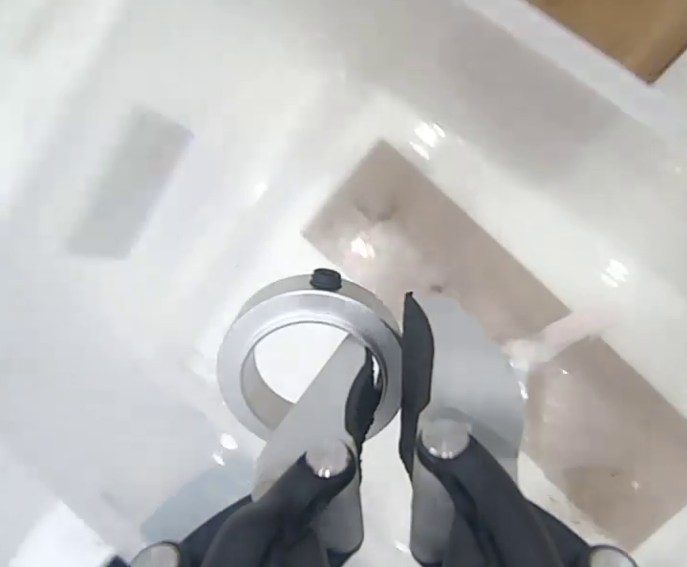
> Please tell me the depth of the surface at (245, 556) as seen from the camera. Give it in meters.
Around 0.066 m
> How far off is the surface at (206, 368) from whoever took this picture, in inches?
Around 9.6 in
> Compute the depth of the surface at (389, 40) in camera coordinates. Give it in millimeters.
Around 216 mm
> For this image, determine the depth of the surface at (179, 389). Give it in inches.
Around 9.7 in
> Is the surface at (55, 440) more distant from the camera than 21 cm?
Yes
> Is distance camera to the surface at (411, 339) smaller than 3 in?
No
